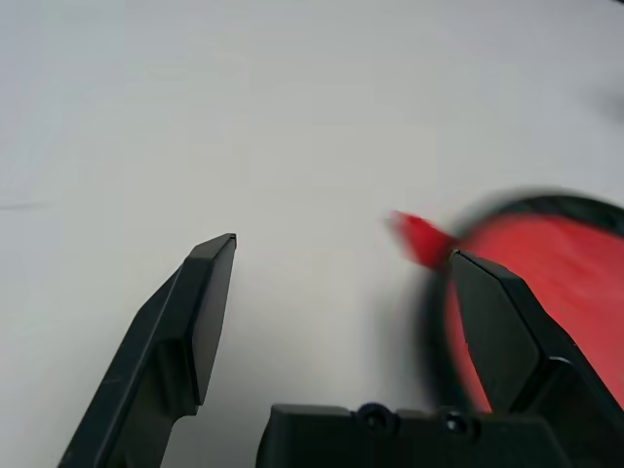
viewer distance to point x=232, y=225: 0.192 m
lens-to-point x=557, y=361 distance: 0.076 m
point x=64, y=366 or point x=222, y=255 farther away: Point x=64, y=366
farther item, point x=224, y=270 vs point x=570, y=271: Point x=570, y=271
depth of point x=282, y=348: 0.162 m
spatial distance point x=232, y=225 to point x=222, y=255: 0.085 m
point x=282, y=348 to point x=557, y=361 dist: 0.108 m
